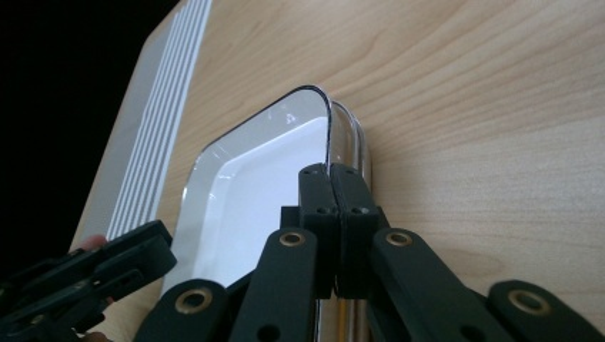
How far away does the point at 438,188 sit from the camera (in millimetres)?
130

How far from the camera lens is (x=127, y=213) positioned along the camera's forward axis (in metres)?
0.39

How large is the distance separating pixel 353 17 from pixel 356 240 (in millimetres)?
179

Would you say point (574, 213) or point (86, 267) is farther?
point (86, 267)

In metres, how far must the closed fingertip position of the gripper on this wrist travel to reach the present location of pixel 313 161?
0.06

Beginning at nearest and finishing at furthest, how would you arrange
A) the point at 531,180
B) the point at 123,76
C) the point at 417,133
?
the point at 531,180
the point at 417,133
the point at 123,76

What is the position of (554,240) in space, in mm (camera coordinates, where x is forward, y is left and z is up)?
(98, -81, -22)

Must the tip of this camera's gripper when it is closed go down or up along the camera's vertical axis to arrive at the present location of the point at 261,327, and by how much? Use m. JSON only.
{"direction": "down", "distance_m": 0.018}

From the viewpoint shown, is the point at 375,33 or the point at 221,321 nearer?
the point at 221,321

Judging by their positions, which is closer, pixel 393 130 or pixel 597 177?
pixel 597 177

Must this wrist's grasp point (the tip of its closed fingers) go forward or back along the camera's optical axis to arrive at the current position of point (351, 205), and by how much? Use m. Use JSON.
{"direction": "back", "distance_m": 0.035}

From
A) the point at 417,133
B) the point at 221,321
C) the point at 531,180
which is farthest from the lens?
the point at 417,133

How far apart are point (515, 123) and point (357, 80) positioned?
0.295ft

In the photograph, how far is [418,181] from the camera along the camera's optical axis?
13.7 cm

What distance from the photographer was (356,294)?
0.262 ft

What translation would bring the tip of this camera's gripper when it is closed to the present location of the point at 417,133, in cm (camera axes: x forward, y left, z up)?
(3.3, -4.5, 2.4)

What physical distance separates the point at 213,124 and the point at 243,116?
5.1 cm

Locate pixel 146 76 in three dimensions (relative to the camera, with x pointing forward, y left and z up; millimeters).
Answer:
(575, 290, 176)

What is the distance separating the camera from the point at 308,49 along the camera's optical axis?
231 mm

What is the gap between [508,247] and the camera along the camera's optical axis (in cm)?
10.6

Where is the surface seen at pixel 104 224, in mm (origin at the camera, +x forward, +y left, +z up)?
(444, 284, -78)

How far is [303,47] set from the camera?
23.7 centimetres

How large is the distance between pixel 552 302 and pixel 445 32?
0.14 meters

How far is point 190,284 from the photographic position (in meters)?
0.06

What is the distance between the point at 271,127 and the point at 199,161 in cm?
7.0

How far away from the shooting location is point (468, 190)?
4.77 inches

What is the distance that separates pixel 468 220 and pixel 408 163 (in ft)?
0.12
